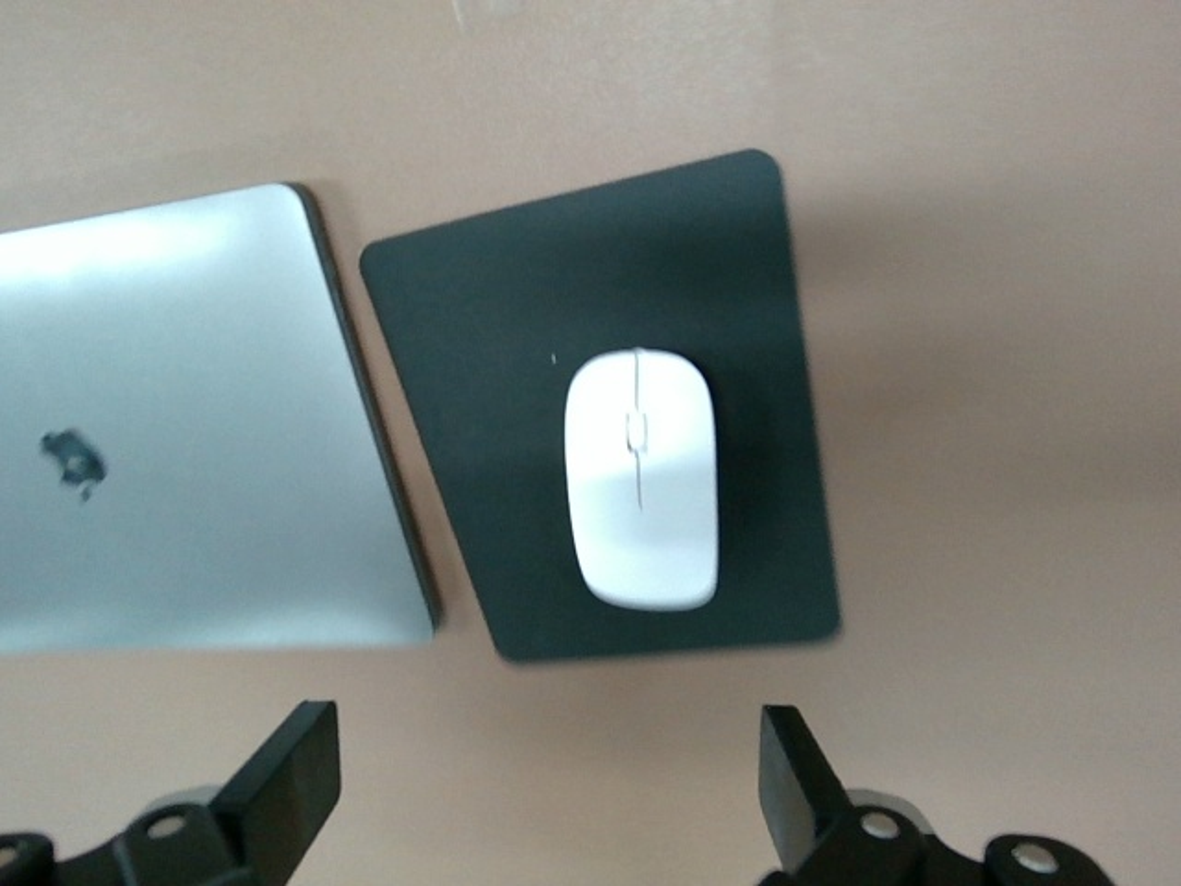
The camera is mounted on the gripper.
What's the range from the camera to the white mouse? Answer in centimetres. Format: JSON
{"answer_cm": 27.1}
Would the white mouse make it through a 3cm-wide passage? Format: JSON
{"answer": false}
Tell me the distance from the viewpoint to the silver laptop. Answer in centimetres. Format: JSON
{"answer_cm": 32.5}
